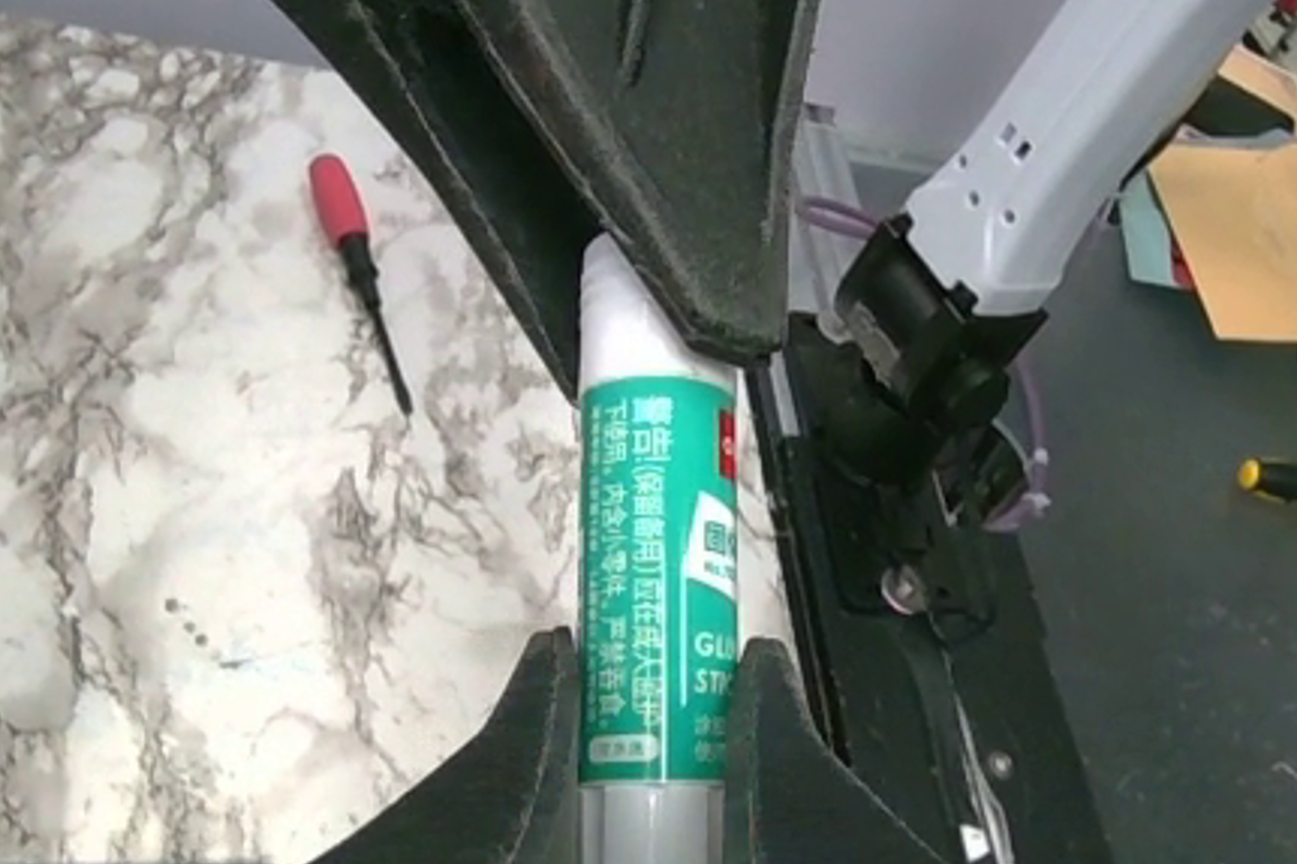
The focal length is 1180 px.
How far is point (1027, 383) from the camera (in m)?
0.724
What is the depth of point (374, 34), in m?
0.150
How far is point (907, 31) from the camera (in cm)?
78.5
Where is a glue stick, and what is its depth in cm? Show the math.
Pixel: (657, 404)
Opposite edges: (583, 567), (736, 568)
Size in the image = √((736 − 583)² + (568 − 567)²) = 153 px
Real size ≈ 1.8 cm
Depth = focal length × real size / size in the image = 1180 × 1.8 / 153 = 13.9 cm
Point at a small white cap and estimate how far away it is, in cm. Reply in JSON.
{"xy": [648, 835], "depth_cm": 12.5}
